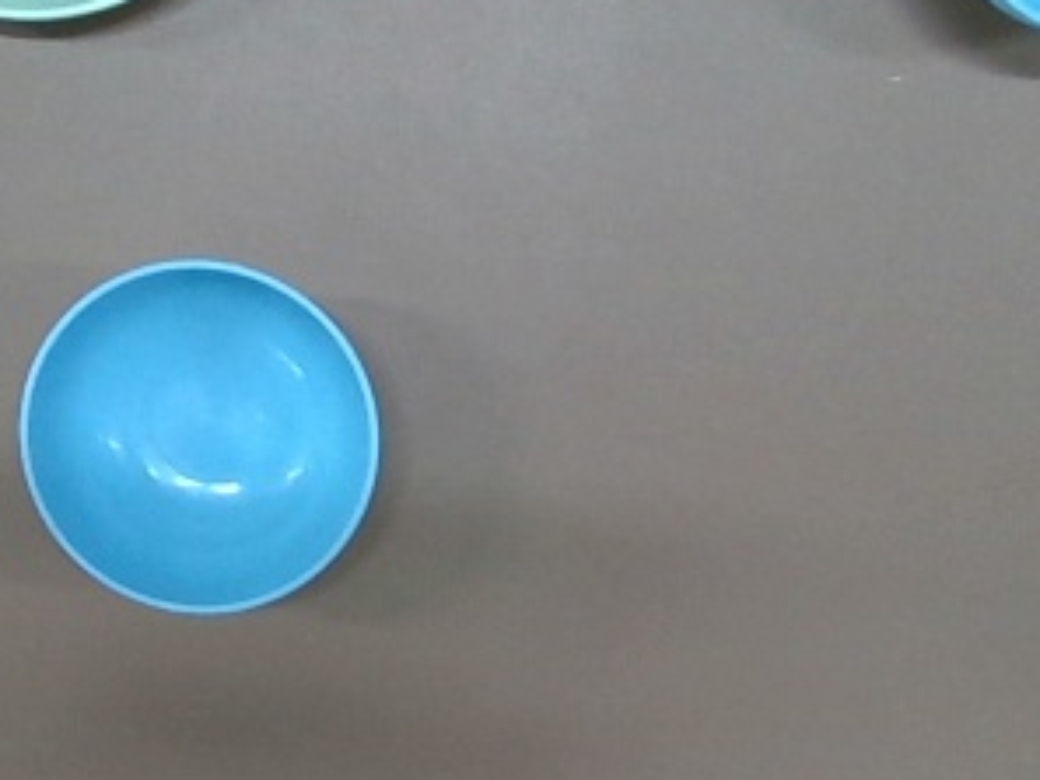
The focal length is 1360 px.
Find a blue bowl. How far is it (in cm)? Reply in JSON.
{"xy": [194, 407], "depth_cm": 55.6}
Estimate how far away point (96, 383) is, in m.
0.538
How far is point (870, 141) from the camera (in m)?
0.533
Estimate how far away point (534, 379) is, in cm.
55.6
